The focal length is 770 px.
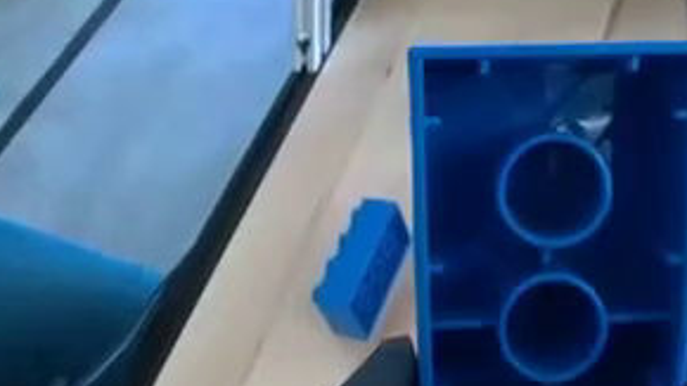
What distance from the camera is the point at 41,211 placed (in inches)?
74.00

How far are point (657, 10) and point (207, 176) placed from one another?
140.5cm

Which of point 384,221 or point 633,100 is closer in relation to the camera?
point 633,100

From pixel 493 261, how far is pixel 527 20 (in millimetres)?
445

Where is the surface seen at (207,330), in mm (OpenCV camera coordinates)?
(-71, 74, 420)

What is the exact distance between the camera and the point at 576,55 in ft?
0.268

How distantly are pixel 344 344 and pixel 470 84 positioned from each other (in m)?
0.311

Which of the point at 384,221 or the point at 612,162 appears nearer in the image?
the point at 612,162

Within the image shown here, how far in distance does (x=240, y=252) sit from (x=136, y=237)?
132.3cm

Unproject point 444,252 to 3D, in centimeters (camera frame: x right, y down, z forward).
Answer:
(1.2, 0.7, 8.9)

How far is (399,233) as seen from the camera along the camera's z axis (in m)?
0.394

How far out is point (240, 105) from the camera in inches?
75.51

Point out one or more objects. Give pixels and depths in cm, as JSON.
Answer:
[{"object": "blue brick", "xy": [550, 309], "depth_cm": 9.0}]

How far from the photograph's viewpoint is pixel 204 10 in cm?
226.5

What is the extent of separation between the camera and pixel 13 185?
1.979m

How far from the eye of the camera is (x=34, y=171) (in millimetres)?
1997

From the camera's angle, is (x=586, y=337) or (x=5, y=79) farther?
(x=5, y=79)

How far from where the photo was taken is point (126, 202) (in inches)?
71.05
